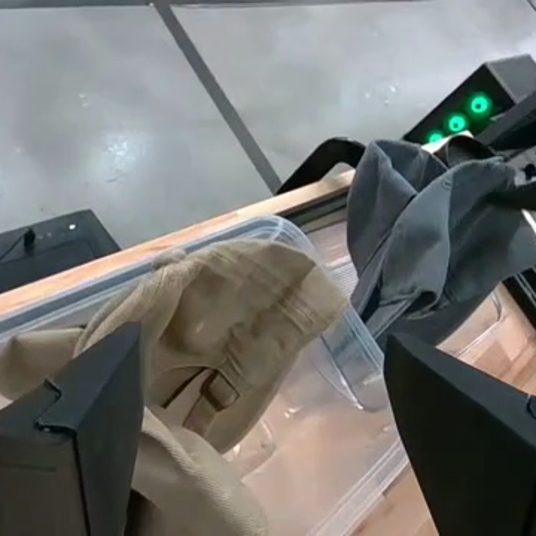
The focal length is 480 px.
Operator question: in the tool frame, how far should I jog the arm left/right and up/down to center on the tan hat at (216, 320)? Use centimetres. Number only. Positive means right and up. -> (-3.0, -6.9)
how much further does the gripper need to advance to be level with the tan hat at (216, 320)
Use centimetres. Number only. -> 16.3
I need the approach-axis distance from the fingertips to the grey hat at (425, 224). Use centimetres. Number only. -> 24.3
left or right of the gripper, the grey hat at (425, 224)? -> right
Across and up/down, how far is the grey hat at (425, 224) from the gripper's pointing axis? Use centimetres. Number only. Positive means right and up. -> (11.6, -3.0)
